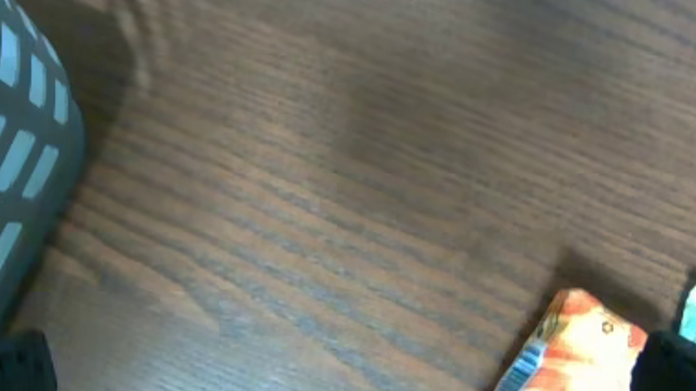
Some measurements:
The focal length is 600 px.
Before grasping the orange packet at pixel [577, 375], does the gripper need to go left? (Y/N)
N

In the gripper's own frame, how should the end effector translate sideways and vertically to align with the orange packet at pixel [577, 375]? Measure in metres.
right 0.092 and down 0.104

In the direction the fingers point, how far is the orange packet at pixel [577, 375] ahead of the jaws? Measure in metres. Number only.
0.097

